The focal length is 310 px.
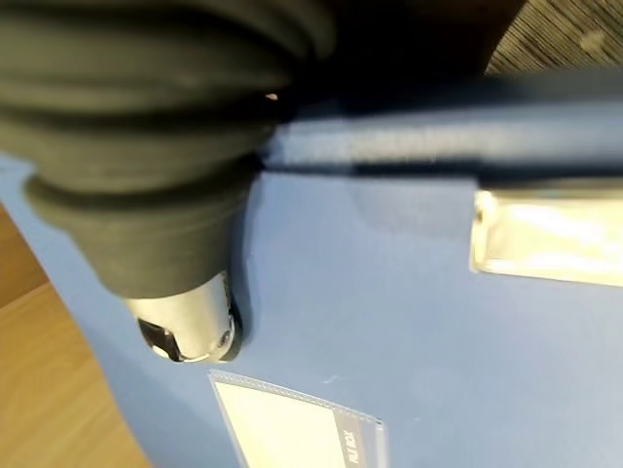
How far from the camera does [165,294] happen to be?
9.4 centimetres

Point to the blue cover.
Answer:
(389, 323)

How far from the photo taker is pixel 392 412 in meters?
0.12

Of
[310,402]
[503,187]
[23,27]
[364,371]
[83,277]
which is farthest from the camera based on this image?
[83,277]

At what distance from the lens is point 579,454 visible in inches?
3.66

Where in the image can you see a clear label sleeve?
(293, 429)

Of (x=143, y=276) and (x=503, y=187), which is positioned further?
(x=143, y=276)

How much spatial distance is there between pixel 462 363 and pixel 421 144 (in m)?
0.07

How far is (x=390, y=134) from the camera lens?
0.07 meters

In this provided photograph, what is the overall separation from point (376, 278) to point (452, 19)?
6.9 centimetres

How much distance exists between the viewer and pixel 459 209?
0.07m

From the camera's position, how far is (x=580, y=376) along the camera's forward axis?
80 mm

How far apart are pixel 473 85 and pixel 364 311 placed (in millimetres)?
66

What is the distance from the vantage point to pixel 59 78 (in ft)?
0.16

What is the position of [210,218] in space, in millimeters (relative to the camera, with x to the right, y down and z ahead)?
(-22, -7, 79)

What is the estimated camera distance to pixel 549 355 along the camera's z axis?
0.265 feet

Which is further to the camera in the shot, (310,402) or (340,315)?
(310,402)

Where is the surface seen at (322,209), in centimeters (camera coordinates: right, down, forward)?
(0.7, -1.1, 8.5)

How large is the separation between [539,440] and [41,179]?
0.16 metres
